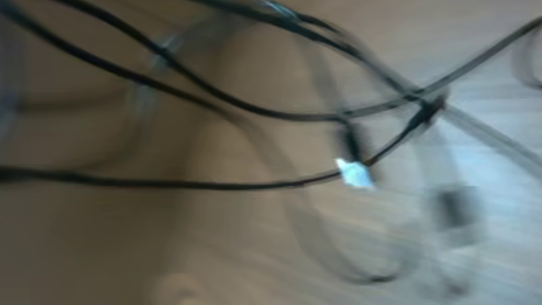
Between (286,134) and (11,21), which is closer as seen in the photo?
(286,134)

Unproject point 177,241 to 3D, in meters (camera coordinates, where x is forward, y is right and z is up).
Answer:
(0.864, -0.173, -0.169)

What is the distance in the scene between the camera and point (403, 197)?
0.431m

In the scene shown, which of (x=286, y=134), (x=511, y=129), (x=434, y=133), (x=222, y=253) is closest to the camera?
(x=511, y=129)

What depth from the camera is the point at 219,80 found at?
87.1 centimetres

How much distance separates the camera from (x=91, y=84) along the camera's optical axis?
0.833 meters

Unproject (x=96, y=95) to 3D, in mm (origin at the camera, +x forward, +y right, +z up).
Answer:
(838, -304, 101)

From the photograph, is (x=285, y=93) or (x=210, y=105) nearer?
(x=285, y=93)

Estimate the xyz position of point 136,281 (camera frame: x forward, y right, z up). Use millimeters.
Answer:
(904, -260, -253)

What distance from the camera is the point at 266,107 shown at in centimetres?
70.0

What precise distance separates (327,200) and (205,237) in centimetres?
31.2

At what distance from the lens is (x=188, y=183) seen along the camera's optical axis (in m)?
0.882

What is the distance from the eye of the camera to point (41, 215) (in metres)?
0.812

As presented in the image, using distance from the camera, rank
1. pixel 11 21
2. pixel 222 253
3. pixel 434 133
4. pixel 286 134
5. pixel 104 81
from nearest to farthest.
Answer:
1. pixel 434 133
2. pixel 286 134
3. pixel 222 253
4. pixel 11 21
5. pixel 104 81

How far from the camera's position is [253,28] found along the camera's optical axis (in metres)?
0.802

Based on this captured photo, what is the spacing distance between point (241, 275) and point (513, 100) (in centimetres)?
44.3

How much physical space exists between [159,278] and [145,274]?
0.033 m

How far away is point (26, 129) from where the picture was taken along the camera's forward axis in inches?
31.20

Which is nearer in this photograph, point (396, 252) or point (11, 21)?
point (396, 252)

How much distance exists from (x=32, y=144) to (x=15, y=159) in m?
0.034

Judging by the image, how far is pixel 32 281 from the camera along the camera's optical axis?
814 millimetres

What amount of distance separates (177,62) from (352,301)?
24.17 inches

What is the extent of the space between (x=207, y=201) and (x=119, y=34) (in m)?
0.342
